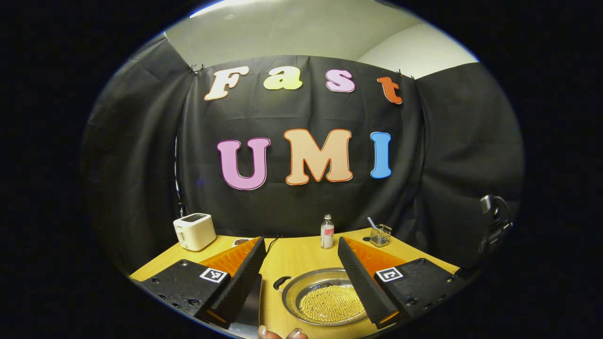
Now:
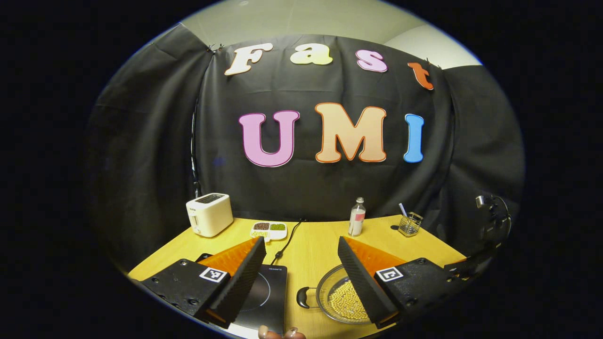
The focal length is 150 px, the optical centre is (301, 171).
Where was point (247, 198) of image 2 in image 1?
[227, 218]
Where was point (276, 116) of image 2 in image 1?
[249, 143]
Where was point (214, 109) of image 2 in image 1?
[195, 134]
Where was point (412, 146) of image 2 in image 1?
[379, 162]
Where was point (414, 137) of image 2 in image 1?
[381, 154]
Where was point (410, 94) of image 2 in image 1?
[377, 112]
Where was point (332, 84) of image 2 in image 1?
[301, 109]
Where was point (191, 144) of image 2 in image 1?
[175, 168]
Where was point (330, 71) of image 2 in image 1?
[299, 96]
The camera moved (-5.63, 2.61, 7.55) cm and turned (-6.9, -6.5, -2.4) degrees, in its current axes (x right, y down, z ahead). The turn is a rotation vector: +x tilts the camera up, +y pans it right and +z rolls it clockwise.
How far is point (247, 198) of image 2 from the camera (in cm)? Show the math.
Match in image 1: (227, 218)
Lens distortion: too large to triangulate
Estimated depth ≈ 77.2 cm
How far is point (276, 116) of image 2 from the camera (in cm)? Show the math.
Match in image 1: (249, 143)
Lens distortion: too large to triangulate
Estimated depth ≈ 66.4 cm
